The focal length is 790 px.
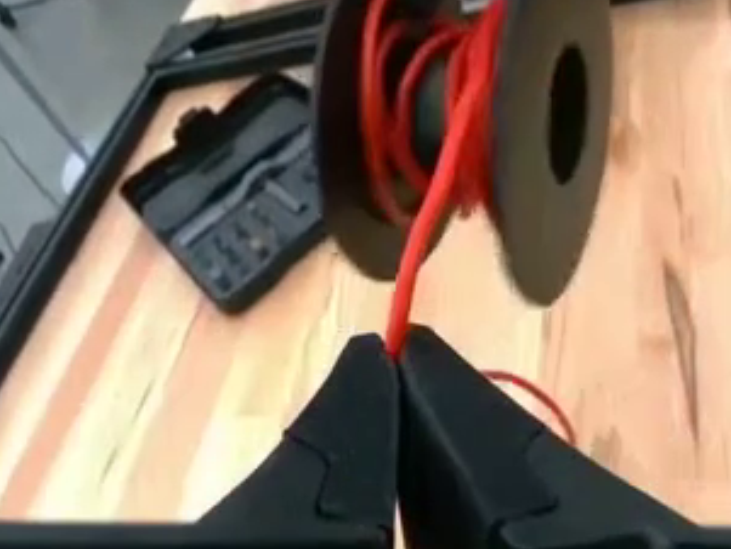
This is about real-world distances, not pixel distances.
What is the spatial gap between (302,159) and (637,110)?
213mm

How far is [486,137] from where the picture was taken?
0.12 metres

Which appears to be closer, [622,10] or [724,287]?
[724,287]

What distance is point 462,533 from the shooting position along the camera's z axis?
0.07 metres

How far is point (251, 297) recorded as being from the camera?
0.48m

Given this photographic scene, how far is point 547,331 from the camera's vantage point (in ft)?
1.31

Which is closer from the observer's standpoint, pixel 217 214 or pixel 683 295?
pixel 683 295

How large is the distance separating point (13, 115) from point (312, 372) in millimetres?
2480

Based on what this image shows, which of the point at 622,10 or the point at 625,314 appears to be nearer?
the point at 625,314

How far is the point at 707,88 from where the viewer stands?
461mm

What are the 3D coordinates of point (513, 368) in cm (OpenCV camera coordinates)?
(7.2, 4.5, 39.3)

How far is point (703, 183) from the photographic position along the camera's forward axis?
0.42 meters

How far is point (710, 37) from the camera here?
0.49 meters

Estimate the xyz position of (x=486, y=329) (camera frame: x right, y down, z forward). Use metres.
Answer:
(0.062, 0.028, 0.413)

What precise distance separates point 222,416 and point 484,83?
13.84 inches

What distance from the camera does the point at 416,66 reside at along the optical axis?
13.4 centimetres

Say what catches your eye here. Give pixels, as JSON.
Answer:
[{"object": "red wire", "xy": [397, 326]}]
